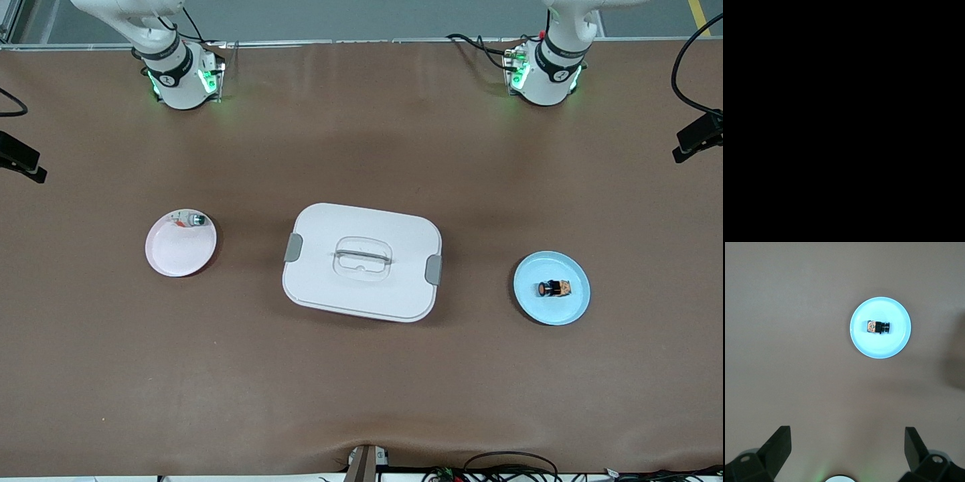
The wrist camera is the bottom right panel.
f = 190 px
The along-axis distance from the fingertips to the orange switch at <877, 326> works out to 42.4 cm.
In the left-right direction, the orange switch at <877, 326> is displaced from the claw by 6.2 cm to the right.
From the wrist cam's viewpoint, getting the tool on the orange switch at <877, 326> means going up.
